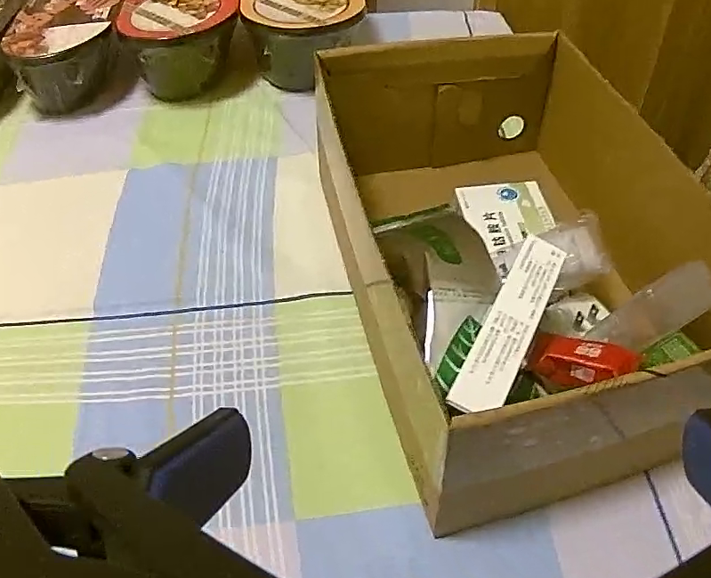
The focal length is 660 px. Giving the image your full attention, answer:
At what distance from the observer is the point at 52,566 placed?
6.7 centimetres

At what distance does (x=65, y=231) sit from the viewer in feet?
1.766

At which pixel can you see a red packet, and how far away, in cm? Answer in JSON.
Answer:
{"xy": [583, 355], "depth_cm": 36.0}

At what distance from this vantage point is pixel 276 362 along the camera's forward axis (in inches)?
17.94

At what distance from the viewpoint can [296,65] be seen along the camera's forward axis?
2.099 ft

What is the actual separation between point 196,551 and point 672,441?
0.350 metres

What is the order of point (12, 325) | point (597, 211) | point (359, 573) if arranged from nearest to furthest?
point (359, 573)
point (12, 325)
point (597, 211)

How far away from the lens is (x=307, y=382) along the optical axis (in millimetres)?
443

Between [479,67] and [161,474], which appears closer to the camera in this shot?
[161,474]

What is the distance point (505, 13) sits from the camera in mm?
808

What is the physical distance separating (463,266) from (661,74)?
2.224 ft

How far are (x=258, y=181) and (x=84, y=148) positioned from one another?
0.191 meters

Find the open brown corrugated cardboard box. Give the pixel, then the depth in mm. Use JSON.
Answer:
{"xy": [553, 256], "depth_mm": 373}

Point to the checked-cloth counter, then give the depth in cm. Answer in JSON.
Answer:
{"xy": [63, 256], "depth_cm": 51.8}

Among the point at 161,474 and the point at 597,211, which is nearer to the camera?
the point at 161,474

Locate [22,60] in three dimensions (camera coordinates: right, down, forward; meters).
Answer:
(-0.339, -0.217, 0.579)

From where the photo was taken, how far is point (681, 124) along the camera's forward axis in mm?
949

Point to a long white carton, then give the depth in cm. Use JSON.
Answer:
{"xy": [507, 332], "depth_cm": 33.9}

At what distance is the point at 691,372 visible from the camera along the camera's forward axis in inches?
11.40

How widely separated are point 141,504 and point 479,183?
514 mm

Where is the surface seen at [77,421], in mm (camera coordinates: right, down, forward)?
(-190, 88, 419)
